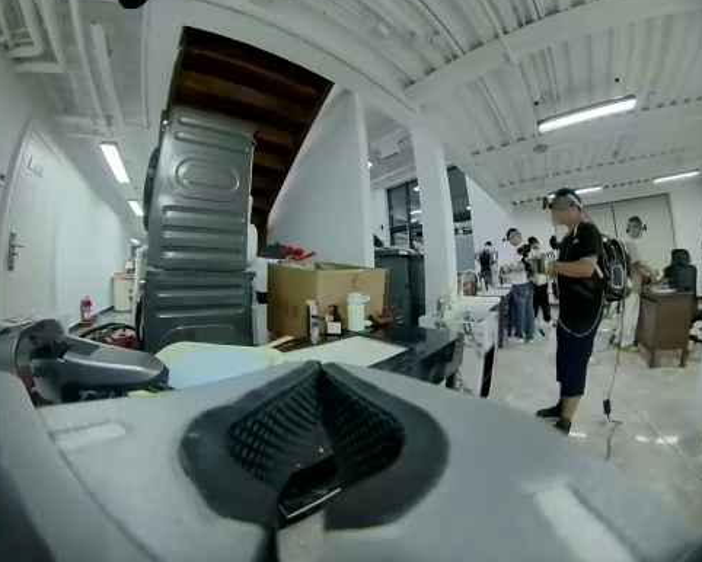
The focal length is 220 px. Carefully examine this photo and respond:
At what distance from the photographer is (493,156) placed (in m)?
3.013

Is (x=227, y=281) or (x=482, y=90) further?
(x=482, y=90)

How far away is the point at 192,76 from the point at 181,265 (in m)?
1.598

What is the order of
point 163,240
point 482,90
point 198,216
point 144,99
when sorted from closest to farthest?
point 163,240 < point 198,216 < point 144,99 < point 482,90

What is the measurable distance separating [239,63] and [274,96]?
18.60 inches

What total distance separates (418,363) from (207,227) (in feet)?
3.556

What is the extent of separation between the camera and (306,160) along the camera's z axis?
215.4cm

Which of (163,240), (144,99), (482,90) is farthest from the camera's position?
(482,90)

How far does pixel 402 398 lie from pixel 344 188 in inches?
72.81

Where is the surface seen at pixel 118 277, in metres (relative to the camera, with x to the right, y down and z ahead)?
(-4.658, 0.083, 3.014)

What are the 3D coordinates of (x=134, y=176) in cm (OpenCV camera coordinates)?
(-336.9, -157.5, 220.7)

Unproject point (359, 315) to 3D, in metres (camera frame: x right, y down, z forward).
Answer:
(0.042, 0.175, 1.130)

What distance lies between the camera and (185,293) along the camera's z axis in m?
0.859

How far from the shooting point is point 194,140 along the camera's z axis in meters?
0.802

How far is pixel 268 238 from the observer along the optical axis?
9.680 feet

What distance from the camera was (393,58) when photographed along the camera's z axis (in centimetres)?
139.1

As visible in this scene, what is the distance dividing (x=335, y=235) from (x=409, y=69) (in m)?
1.759

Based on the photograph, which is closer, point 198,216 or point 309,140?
point 198,216

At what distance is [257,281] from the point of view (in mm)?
1671

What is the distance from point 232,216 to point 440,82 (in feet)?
7.171

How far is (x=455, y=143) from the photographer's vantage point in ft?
8.959

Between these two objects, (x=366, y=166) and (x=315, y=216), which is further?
(x=315, y=216)

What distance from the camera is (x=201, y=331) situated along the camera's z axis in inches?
36.17
